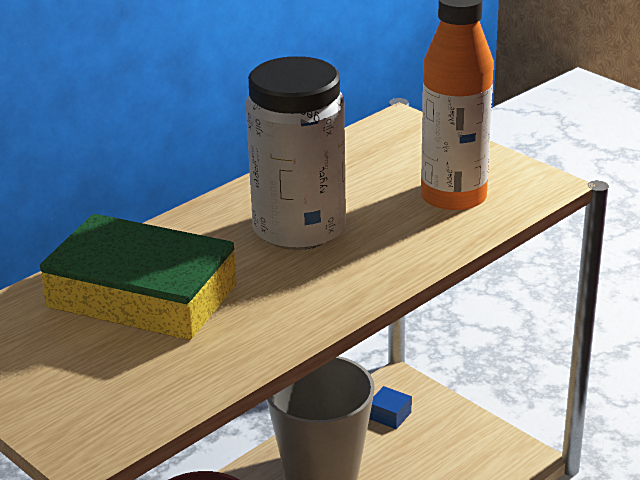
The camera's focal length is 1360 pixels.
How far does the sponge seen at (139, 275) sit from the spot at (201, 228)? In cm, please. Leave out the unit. 12.0
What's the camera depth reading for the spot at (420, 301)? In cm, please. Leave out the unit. 90.0
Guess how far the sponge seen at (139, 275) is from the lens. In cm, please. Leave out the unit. 85.7
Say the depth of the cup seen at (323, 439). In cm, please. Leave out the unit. 106.9
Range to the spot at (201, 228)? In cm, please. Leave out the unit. 96.9
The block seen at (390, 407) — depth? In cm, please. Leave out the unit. 118.4
